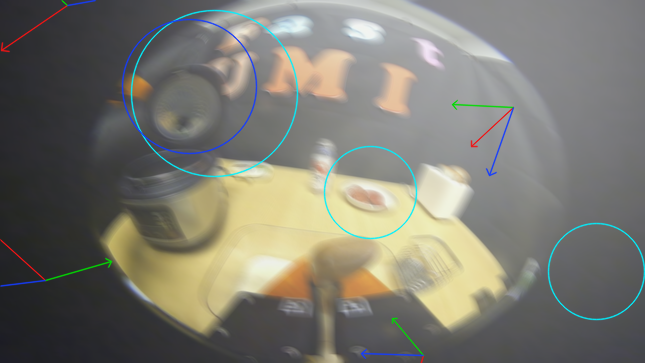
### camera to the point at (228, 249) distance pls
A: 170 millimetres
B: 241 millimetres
B

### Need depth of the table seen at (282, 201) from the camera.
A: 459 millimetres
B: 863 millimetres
A

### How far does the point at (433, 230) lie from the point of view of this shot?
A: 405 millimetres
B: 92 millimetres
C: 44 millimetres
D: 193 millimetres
A

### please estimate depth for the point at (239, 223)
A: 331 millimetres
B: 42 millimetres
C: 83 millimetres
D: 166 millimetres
A

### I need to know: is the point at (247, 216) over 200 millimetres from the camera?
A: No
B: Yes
B

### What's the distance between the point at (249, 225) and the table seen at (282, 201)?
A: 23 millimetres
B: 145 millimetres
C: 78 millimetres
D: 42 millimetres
B

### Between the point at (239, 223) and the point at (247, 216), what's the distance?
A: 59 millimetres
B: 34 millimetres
B

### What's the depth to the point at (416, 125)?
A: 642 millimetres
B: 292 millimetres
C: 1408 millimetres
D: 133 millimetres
A

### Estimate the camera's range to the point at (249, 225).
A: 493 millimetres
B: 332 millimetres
B

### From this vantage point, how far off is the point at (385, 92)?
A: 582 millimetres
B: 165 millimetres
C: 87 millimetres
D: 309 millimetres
A

